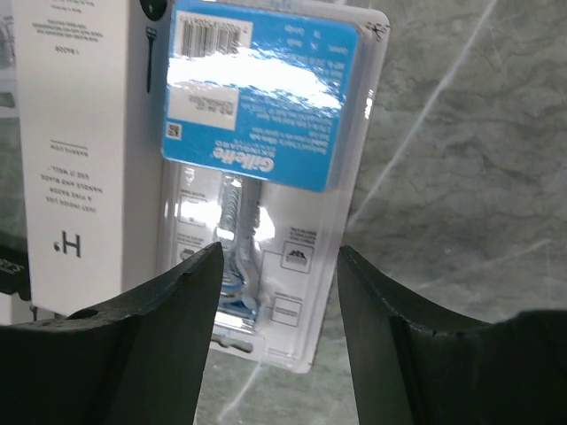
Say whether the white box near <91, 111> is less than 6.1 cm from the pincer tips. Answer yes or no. No
